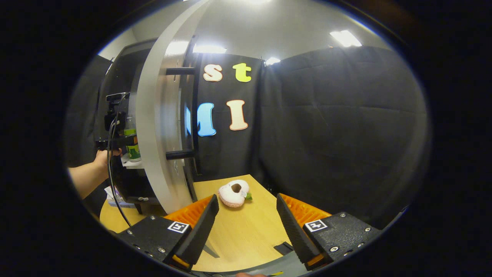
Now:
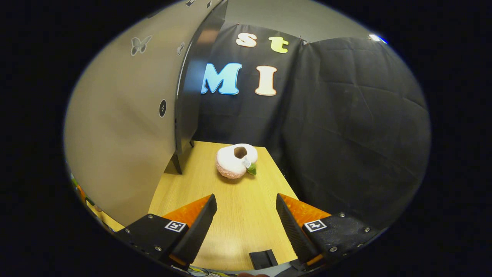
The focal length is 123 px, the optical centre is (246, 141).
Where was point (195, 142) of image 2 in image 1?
[195, 183]
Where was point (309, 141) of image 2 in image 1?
[284, 160]
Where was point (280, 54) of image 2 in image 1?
[245, 83]
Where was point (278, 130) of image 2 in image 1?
[255, 156]
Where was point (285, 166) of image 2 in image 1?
[269, 183]
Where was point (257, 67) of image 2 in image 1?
[227, 103]
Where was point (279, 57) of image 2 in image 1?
[244, 87]
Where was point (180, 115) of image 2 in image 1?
[190, 176]
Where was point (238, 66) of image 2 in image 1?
[210, 106]
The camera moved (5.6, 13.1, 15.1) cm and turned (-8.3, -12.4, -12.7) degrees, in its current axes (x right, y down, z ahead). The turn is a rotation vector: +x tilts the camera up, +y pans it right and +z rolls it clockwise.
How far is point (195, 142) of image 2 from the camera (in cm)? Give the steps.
Same point in image 1: (195, 183)
Lens distortion: too large to triangulate
Depth ≈ 68.6 cm
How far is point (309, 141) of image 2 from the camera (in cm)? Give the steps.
Same point in image 1: (284, 160)
Lens distortion: too large to triangulate
Depth ≈ 75.8 cm
